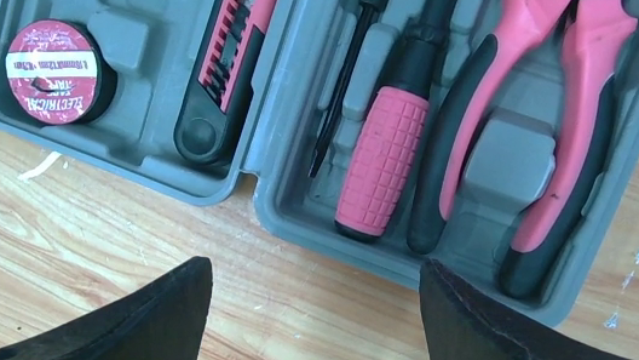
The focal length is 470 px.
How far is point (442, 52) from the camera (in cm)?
17.4
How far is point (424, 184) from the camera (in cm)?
17.1
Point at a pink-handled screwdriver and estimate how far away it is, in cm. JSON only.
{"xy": [381, 160], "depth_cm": 16.9}
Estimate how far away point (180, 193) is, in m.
0.184
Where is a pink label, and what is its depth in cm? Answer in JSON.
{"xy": [51, 57], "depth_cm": 19.3}
